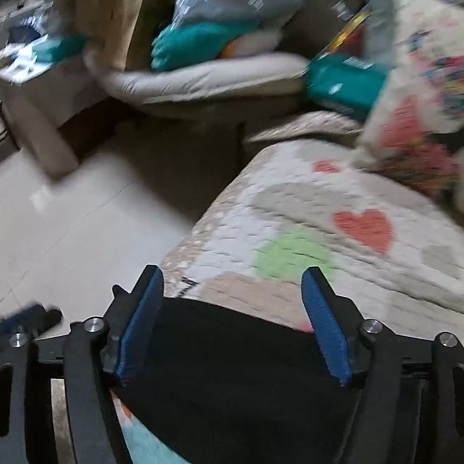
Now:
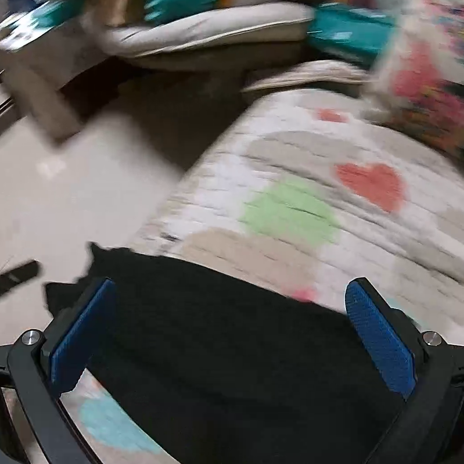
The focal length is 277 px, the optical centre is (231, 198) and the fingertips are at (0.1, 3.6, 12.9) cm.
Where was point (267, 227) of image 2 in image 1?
[276, 271]
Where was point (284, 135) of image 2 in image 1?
[285, 187]
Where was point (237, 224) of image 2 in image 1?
[249, 269]
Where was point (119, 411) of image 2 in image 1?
[150, 437]
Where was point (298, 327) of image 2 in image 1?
[305, 353]
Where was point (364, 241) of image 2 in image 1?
[360, 279]
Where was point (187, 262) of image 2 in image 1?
[206, 302]
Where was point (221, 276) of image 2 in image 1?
[237, 313]
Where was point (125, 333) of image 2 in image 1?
[153, 365]
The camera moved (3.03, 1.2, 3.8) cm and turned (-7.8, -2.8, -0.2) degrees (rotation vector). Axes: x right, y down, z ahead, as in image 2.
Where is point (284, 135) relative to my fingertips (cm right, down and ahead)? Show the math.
In image 1: (285, 187)
Lens distortion: small
Without the rotation = (285, 187) rotated by (7.8, 2.8, 0.2) degrees = (300, 149)
Disparity in x = 300 − 284 = 16 px
Pixels from centre = 300 − 231 = 69 px
Depth = (focal length × move right − pixels from centre × move ahead) ÷ disparity = (277 × 3.03 − 69 × 3.8) ÷ 16 = (839.31 − 262.2) ÷ 16 = 577.11 ÷ 16 = 36.1 cm
Right of the camera ≈ 7.1 cm
Down from the camera ≈ -8.4 cm
From the fingertips = (right, down, depth) − fingertips = (7.1, -8.4, 36.1) − (0.1, 3.6, 12.9) = (7.0, -12.0, 23.2) cm
Between the fingers? no
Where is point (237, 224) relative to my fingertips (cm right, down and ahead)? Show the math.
In image 1: (249, 269)
Lens distortion: small
Without the rotation = (249, 269) rotated by (7.8, 2.8, 0.2) degrees = (262, 230)
Disparity in x = 262 − 237 = 25 px
Pixels from centre = 262 − 231 = 31 px
Depth = (focal length × move right − pixels from centre × move ahead) ÷ disparity = (277 × 3.03 − 31 × 3.8) ÷ 25 = (839.31 − 117.8) ÷ 25 = 721.51 ÷ 25 = 28.9 cm
Right of the camera = (x − centre x) × depth ÷ focal length = (237 − 231) × 28.9 ÷ 277 = 0.6 cm
Down from the camera = (y − centre y) × depth ÷ focal length = (224 − 198) × 28.9 ÷ 277 = 2.7 cm
From the fingertips = (right, down, depth) − fingertips = (0.6, 2.7, 28.9) − (0.1, 3.6, 12.9) = (0.5, -0.9, 16.0) cm
Between the fingers? no
